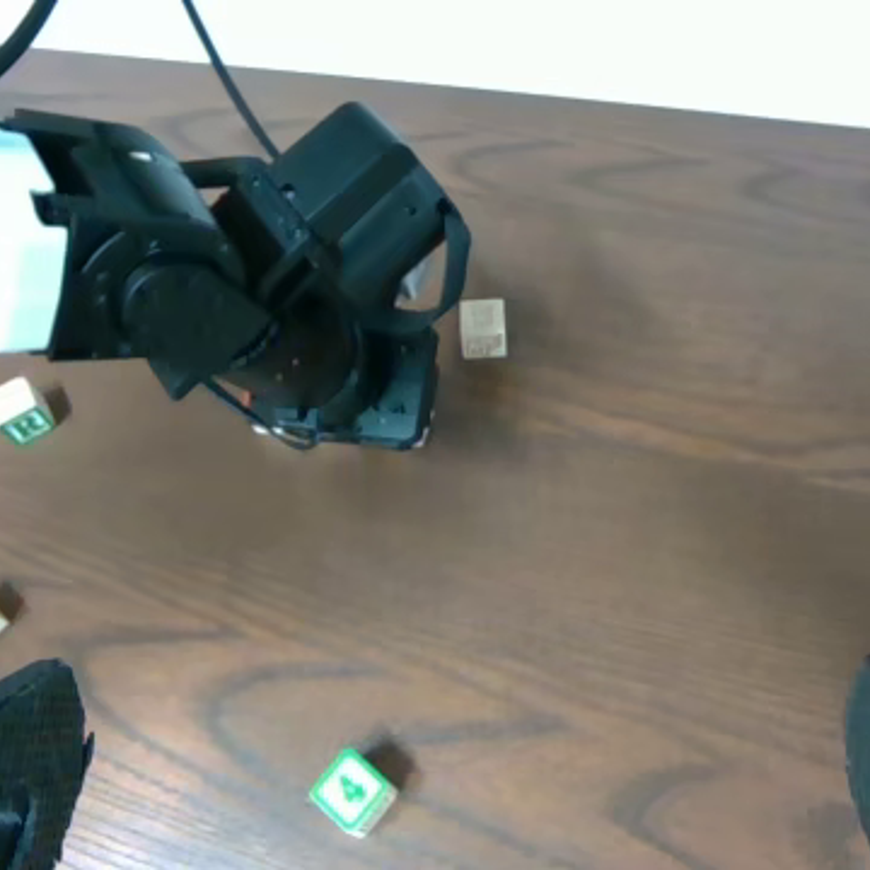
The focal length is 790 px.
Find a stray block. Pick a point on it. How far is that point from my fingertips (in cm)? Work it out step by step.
Where the fingertips would meet: at (450, 719), depth ≈ 9.5 cm
Stray block: at (15, 402), depth ≈ 53.3 cm
Forward = object depth − fingertip depth = 53.3 − 9.5 = 43.8 cm
Right of the fingertips ≈ -29.8 cm
Down from the fingertips ≈ -5.5 cm
Straight-line distance = √(forward² + right² + down²) = √(43.8² + (-29.8)² + (-5.5)²) = 53.3 cm
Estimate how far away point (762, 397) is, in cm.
51.6
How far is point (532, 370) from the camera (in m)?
0.544
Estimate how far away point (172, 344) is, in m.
0.279
